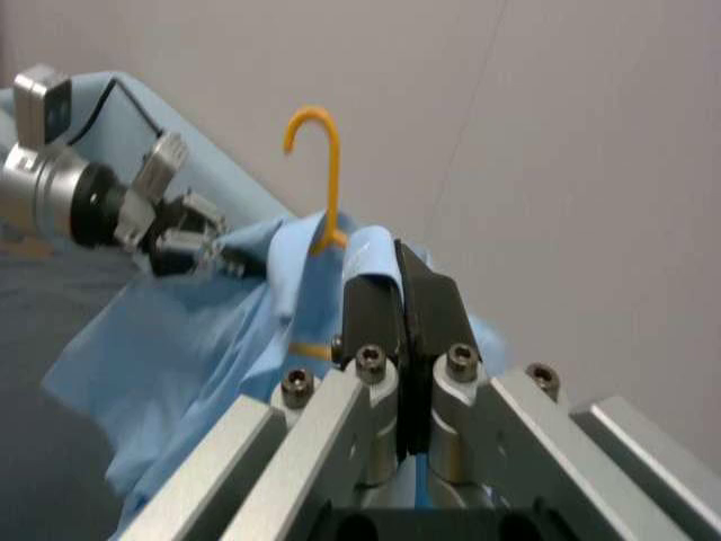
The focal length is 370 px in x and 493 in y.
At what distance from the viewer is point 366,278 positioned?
12.3cm

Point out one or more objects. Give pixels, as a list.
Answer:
- hanger hook (334, 163)
